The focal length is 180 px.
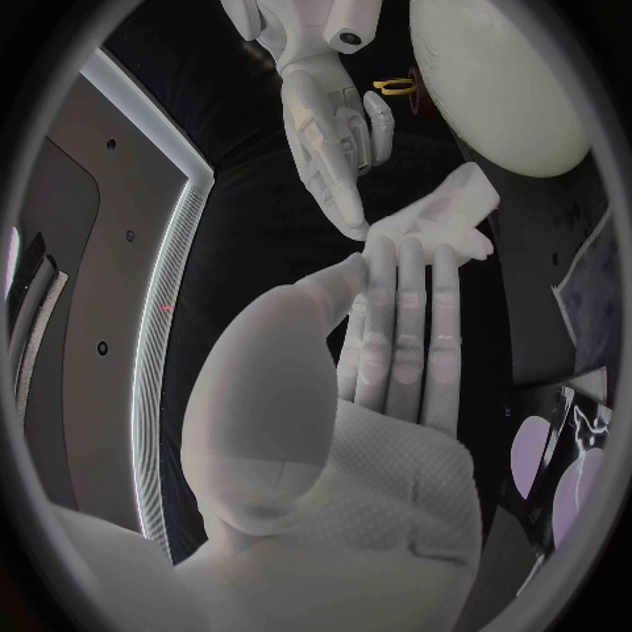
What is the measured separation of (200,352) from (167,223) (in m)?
0.83

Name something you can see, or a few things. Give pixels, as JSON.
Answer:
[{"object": "pale balloon", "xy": [507, 80]}, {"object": "folded white sheet face mask", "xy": [441, 217]}]

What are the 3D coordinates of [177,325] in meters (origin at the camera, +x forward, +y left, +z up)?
(0.982, 0.947, -0.049)

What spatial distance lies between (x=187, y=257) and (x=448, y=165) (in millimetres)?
1674

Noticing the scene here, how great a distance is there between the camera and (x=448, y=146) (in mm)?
583

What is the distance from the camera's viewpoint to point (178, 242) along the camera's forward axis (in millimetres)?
1048

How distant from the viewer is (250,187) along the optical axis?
3.251ft

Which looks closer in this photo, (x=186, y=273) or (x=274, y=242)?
(x=274, y=242)

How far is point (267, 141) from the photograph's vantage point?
1013mm

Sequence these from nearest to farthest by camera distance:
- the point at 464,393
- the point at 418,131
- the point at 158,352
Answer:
the point at 464,393 < the point at 418,131 < the point at 158,352

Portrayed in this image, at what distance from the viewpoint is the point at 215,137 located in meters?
0.99

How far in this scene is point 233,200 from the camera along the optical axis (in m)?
1.03

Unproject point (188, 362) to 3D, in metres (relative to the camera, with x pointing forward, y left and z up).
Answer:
(0.867, 0.750, -0.213)

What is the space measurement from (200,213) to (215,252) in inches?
20.20

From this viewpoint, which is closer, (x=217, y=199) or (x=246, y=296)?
(x=246, y=296)

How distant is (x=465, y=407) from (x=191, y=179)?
1944 mm

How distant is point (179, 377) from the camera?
0.88m

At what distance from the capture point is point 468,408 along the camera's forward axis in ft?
1.35
